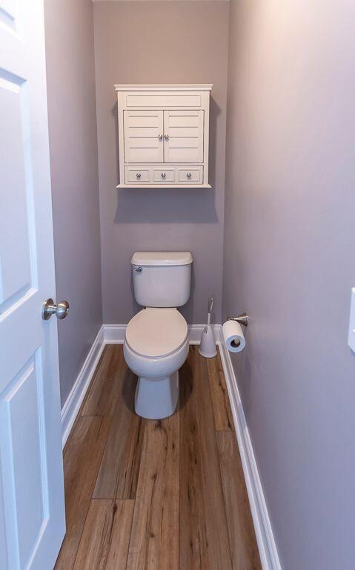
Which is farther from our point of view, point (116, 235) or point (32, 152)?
point (116, 235)

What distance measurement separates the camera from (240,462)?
1.90 m

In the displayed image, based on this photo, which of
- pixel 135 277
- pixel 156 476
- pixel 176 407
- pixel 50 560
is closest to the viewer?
pixel 50 560

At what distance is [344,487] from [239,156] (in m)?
1.73

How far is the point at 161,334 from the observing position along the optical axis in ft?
7.42

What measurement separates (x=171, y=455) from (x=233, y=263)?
1.07 metres

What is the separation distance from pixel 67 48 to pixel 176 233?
4.20 ft

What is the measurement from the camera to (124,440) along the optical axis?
2061 mm

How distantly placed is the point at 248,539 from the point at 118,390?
120 cm

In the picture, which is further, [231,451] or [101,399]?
[101,399]

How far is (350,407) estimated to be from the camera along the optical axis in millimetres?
766

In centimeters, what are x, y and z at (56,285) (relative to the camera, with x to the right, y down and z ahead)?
(-54, 0, 193)

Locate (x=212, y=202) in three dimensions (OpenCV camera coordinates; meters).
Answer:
(0.23, -0.55, 2.88)

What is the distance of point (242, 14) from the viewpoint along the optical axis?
2.10 meters

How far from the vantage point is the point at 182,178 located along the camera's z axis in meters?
2.64

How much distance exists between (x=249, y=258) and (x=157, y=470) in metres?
1.00

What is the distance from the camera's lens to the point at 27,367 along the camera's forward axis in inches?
43.6

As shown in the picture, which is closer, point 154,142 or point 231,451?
point 231,451

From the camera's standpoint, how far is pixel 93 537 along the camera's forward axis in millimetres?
1521

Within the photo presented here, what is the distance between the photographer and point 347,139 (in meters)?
0.78

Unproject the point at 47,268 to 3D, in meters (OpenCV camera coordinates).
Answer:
(-0.37, -0.05, 1.22)

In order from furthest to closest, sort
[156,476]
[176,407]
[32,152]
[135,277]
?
1. [135,277]
2. [176,407]
3. [156,476]
4. [32,152]

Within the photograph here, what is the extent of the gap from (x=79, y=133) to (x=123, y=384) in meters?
1.44
